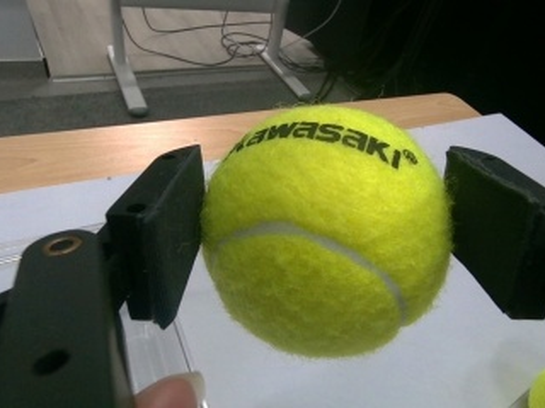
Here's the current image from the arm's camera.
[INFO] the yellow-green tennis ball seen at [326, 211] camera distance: 66 mm
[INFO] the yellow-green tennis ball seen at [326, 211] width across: 54 mm
